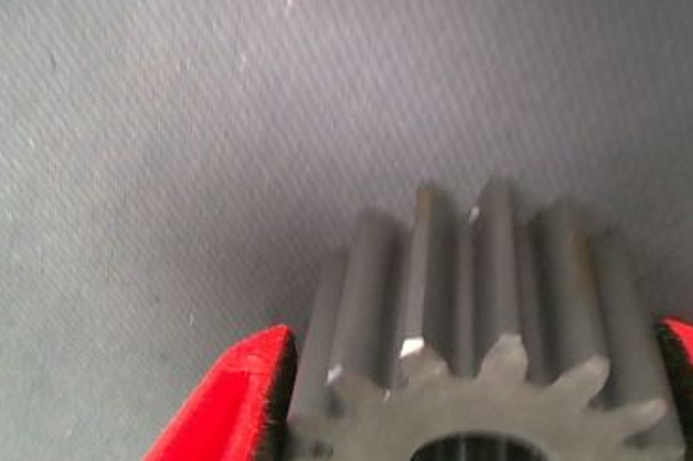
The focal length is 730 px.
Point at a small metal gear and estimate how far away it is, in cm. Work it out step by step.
Pixel: (481, 413)
Edge pixels: (294, 391), (662, 361)
Size in pixels = √((662 − 294)² + (391 − 361)²) = 369 px
True size ≈ 3.8 cm
Depth = focal length × true size / size in pixels = 730 × 3.8 / 369 = 7.5 cm
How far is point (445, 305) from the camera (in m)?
0.074
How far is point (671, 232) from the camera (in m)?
0.091
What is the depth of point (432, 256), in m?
0.077
